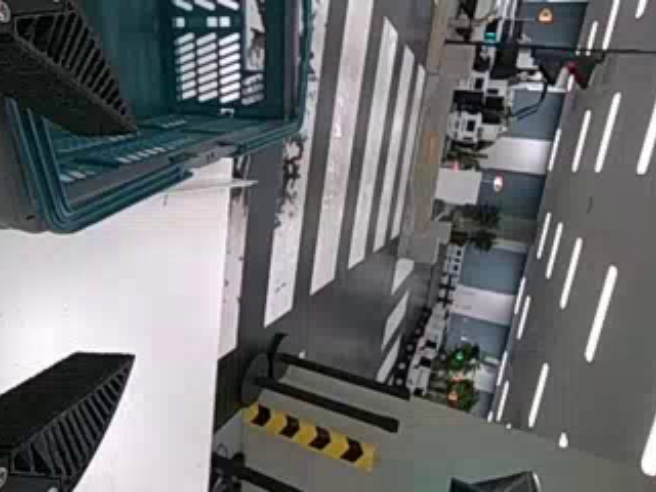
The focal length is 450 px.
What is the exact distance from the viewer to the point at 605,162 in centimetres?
721.8

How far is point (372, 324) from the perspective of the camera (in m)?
5.901

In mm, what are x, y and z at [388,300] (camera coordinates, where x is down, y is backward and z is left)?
(817, -6799, -892)

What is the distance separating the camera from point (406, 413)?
2.909 meters

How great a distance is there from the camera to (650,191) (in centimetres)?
507.3

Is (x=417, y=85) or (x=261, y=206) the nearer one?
(x=261, y=206)

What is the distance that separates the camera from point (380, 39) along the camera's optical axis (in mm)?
3749

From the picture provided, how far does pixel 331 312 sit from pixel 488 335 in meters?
10.910

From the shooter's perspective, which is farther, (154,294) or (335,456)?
(335,456)

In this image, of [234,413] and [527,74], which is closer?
[234,413]

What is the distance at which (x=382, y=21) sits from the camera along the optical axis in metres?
3.687

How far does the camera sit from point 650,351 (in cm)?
419.8

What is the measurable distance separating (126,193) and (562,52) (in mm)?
6450

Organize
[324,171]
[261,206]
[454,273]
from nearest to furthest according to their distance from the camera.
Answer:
[261,206], [324,171], [454,273]

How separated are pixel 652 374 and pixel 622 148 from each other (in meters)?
3.750

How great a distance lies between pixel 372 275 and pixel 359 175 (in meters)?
1.667

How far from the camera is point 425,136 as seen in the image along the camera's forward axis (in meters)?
6.639

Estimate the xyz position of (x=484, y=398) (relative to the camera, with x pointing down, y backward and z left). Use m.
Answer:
(4.232, -12.665, -4.304)

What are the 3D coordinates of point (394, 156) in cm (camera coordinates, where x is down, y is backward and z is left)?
(-102.7, -518.2, -75.2)

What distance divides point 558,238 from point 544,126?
454.1 centimetres

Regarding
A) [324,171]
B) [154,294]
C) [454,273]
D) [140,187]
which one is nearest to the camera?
[140,187]

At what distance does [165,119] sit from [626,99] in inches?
319.67

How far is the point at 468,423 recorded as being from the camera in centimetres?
290.2
